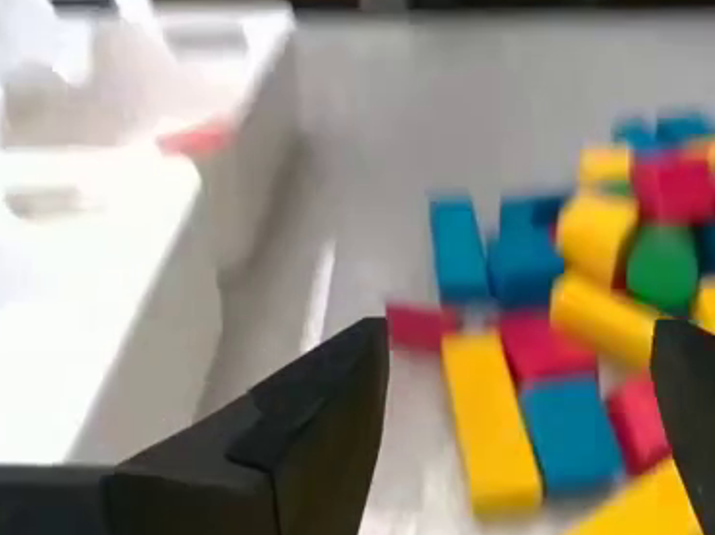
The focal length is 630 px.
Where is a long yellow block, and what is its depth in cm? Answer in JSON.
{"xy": [498, 456], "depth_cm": 23.0}
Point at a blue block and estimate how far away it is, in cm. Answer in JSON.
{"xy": [562, 406], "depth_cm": 24.0}
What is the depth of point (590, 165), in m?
0.357
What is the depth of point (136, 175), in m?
0.271
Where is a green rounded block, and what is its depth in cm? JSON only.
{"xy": [661, 266], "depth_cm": 28.0}
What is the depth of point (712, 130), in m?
0.385
